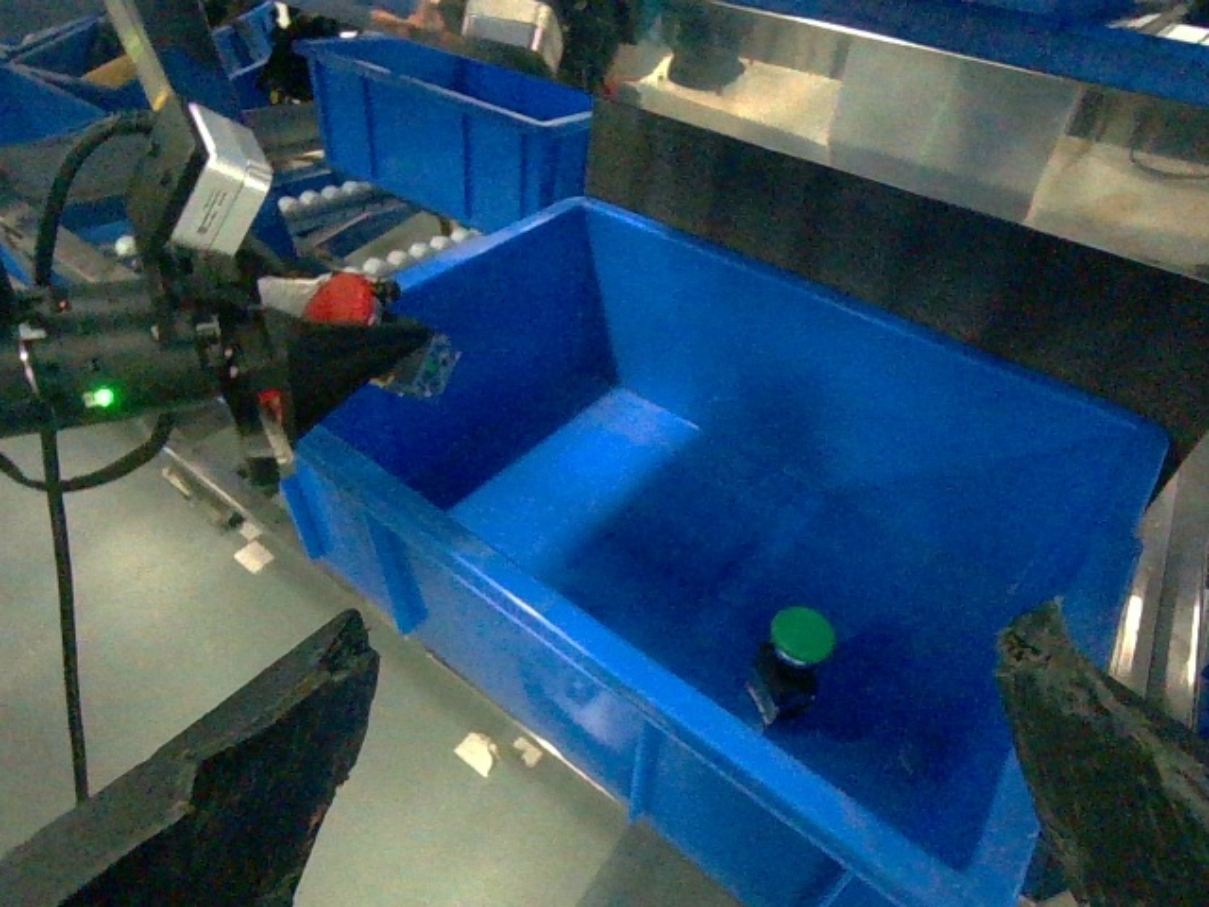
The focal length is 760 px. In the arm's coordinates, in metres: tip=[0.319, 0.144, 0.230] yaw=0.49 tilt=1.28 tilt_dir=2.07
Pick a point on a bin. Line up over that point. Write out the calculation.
Bin: at (569, 613)
Where the gripper would land: below the picture
Gap right in the picture ≈ -0.038 m
Gap up in the picture ≈ 0.126 m
Picture right, in the arm's axes = (cos(yaw), sin(yaw)) = (cos(0.49), sin(0.49)) = (0.882, 0.471)
Picture up, in the arm's axes = (-sin(yaw), cos(yaw)) = (-0.471, 0.882)
Move = gap right × picture right + gap up × picture up = -0.038 × (0.882, 0.471) + 0.126 × (-0.471, 0.882) = (-0.093, 0.093) m
Target = tip + move = (0.319, 0.144) + (-0.093, 0.093) = (0.226, 0.237) m
Length of the move = √((-0.093)² + 0.093²) = 0.132 m
Lined up before moving (within 0.02 m)? 0.132 ≥ 0.02, so no
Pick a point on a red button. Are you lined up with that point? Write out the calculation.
Red button: at (342, 295)
Where the gripper would land: below the picture
Gap right in the picture ≈ -0.144 m
Gap up in the picture ≈ 0.244 m
Picture right, in the arm's axes = (cos(yaw), sin(yaw)) = (cos(0.49), sin(0.49)) = (0.882, 0.471)
Picture up, in the arm's axes = (-sin(yaw), cos(yaw)) = (-0.471, 0.882)
Move = gap right × picture right + gap up × picture up = -0.144 × (0.882, 0.471) + 0.244 × (-0.471, 0.882) = (-0.242, 0.147) m
Target = tip + move = (0.319, 0.144) + (-0.242, 0.147) = (0.077, 0.291) m
Length of the move = √((-0.242)² + 0.147²) = 0.283 m
Lined up (within 0.02 m)? 0.283 ≥ 0.02, so no
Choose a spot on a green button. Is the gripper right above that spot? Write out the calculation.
Green button: at (798, 649)
Where the gripper would land: below the picture
Gap right in the picture ≈ 0.081 m
Gap up in the picture ≈ 0.167 m
Picture right, in the arm's axes = (cos(yaw), sin(yaw)) = (cos(0.49), sin(0.49)) = (0.882, 0.471)
Picture up, in the arm's axes = (-sin(yaw), cos(yaw)) = (-0.471, 0.882)
Move = gap right × picture right + gap up × picture up = 0.081 × (0.882, 0.471) + 0.167 × (-0.471, 0.882) = (-0.007, 0.185) m
Target = tip + move = (0.319, 0.144) + (-0.007, 0.185) = (0.312, 0.329) m
Length of the move = √((-0.007)² + 0.185²) = 0.185 m
Lined up (within 0.02 m)? 0.185 ≥ 0.02, so no
